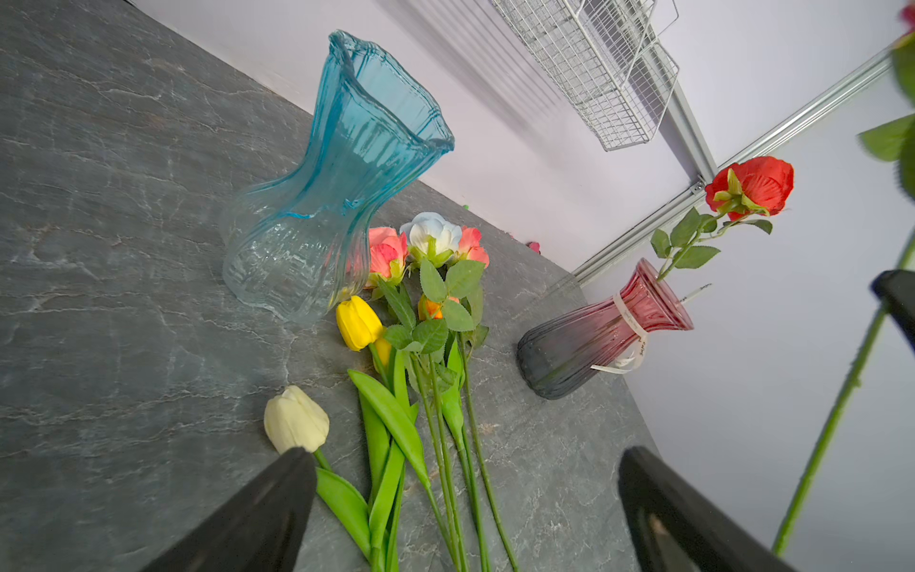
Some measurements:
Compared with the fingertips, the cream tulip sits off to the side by 0.109 metres to the left.
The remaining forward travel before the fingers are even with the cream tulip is 0.089 metres.
